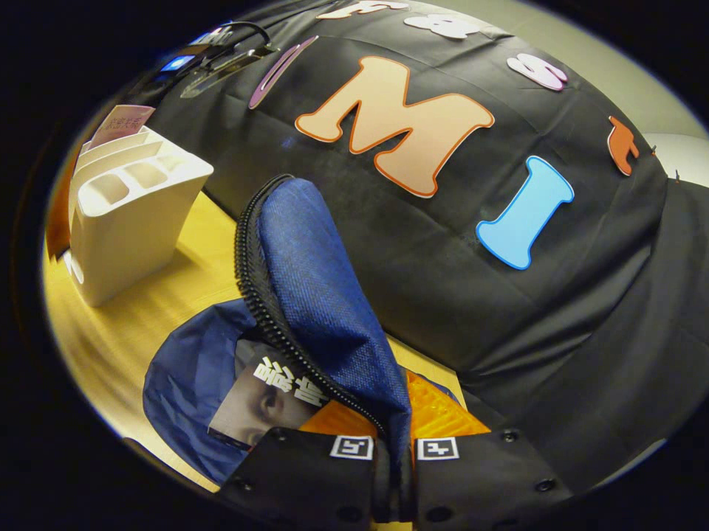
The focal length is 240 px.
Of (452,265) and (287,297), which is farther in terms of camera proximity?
(452,265)

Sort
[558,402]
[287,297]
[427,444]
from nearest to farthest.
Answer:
[427,444], [287,297], [558,402]

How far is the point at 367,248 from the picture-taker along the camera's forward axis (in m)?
0.505

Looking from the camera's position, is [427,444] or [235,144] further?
[235,144]

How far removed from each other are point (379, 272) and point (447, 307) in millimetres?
181

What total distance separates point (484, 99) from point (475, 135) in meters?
0.122

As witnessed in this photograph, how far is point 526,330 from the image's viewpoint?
47.6 centimetres

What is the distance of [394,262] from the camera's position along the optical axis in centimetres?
49.8

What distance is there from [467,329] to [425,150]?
47.7 centimetres

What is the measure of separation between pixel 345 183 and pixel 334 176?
3.2cm

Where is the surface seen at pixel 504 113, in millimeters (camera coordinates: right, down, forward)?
(322, -414, 355)

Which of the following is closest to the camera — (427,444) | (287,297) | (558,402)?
(427,444)

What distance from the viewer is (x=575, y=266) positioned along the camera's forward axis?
0.412 metres

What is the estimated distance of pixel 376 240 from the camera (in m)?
0.497

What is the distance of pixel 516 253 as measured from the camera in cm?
43.8

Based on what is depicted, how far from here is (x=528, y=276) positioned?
0.443 metres

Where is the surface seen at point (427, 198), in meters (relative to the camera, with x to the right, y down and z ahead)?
(0.146, -0.159, 0.454)

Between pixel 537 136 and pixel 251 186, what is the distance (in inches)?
29.09

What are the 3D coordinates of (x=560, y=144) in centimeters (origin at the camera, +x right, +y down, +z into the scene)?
(50.5, -37.1, 35.1)

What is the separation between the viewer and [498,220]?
43.4 cm

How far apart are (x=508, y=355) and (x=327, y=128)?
80.5cm

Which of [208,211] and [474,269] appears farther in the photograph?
[208,211]

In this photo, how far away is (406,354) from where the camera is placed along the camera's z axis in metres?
0.513
